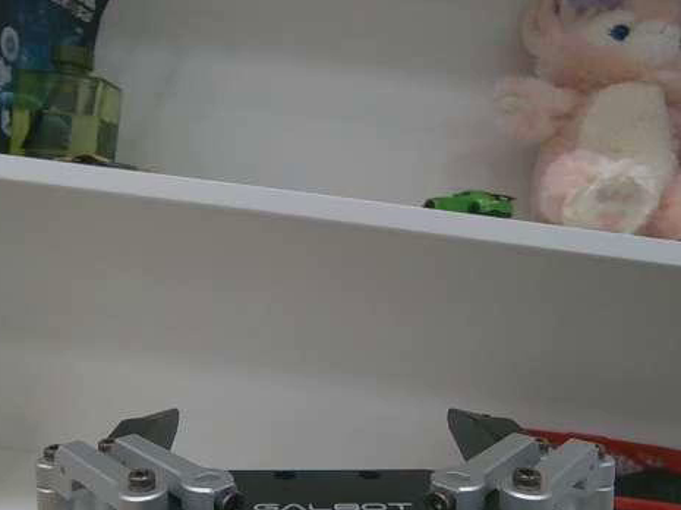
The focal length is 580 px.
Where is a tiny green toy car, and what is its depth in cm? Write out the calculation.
Pixel: (469, 201)
Edges: (433, 197), (513, 207)
Size in the image = sqrt((513 - 433)^2 + (207 - 197)^2) = 81 px
Actual size: about 7.1 cm
Distance = focal length * actual size / size in the image = 580 * 7.1 / 81 = 50.8 cm
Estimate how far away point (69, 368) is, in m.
0.707
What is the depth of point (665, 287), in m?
0.679
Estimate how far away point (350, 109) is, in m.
0.665
